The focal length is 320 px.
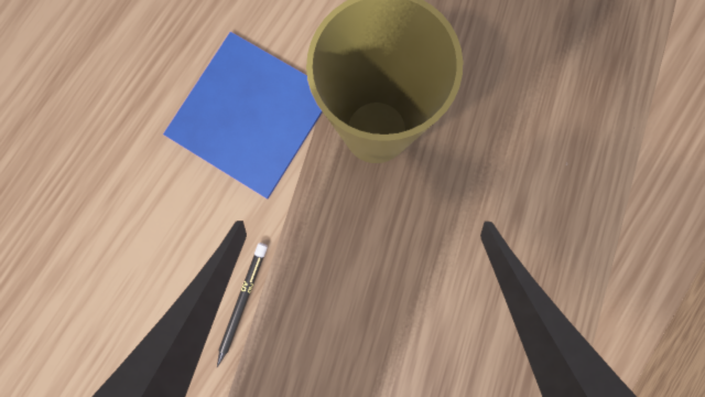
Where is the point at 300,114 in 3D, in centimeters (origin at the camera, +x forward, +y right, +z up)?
(26.5, -4.3, 7.0)

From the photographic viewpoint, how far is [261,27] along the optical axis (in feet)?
0.913

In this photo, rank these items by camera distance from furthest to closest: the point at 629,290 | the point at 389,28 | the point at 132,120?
the point at 132,120 → the point at 629,290 → the point at 389,28

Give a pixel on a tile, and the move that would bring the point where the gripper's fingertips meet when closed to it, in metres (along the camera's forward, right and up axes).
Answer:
[247, 115], offset (0.142, -0.092, 0.081)

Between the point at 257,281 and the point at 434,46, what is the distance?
0.692 feet

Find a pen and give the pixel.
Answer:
[241, 301]

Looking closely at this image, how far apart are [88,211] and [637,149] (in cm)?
45.4

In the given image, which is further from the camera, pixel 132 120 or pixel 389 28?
pixel 132 120

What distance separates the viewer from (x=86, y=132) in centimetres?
27.6

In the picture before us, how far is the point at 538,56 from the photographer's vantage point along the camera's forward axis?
266 mm

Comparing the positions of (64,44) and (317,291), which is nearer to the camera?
(317,291)

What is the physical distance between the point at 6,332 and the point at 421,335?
340 millimetres

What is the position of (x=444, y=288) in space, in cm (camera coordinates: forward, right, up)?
(25.2, 7.3, -7.1)

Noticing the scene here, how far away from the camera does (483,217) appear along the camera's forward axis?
25.6 centimetres

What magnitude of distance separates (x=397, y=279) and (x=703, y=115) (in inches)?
10.97

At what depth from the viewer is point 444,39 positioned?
6.31 inches

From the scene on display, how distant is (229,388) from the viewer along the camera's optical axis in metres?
0.252

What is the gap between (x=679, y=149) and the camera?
0.255 metres

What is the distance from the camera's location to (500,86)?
0.869 ft

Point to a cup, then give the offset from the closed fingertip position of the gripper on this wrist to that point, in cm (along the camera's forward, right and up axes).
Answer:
(383, 73), offset (9.7, 1.8, 9.8)
